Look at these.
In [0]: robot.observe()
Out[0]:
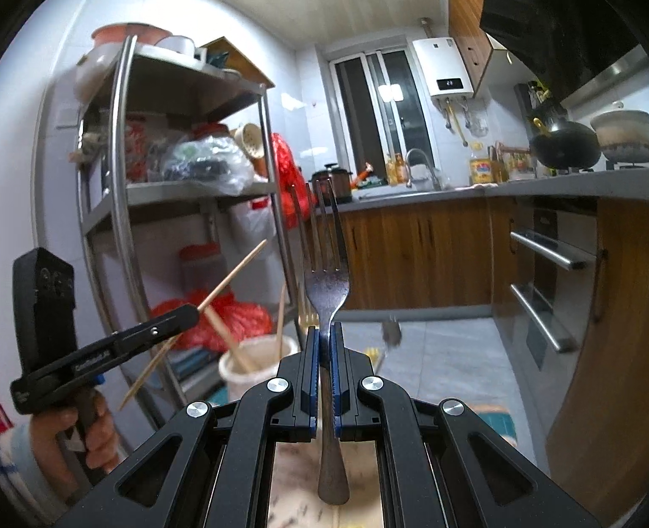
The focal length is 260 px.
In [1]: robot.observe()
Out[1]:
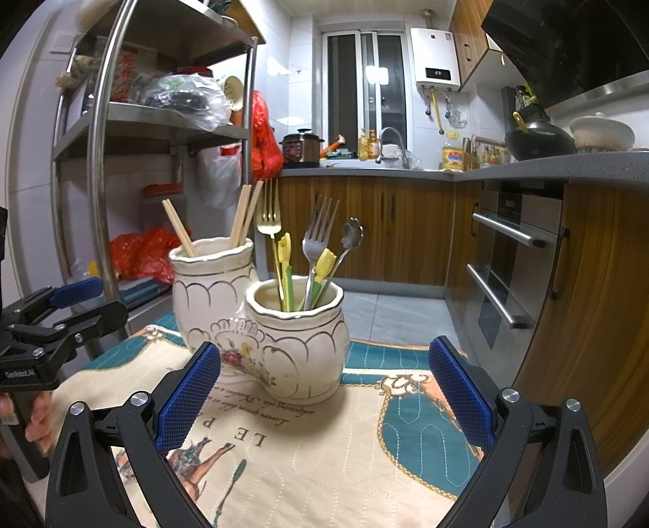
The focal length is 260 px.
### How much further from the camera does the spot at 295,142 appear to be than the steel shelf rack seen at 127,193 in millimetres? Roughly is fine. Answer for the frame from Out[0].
Estimated 1422mm.

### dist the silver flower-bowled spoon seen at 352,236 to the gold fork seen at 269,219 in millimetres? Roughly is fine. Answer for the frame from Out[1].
91mm

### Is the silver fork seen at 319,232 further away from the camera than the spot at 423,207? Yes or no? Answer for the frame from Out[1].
No

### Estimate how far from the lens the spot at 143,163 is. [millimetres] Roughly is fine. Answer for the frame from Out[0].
520mm or so.

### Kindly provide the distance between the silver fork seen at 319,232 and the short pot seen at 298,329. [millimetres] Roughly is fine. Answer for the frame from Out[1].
The distance is about 102mm.

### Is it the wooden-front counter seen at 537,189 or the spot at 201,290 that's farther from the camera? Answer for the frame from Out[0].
The spot at 201,290 is the farther one.

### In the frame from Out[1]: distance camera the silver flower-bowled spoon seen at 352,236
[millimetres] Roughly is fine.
232mm from the camera.

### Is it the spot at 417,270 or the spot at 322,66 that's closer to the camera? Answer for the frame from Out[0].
Should be the spot at 417,270.

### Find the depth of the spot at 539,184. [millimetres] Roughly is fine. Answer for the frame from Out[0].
That's 492mm.

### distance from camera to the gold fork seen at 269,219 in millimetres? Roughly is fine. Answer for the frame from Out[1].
Roughly 265mm from the viewpoint.

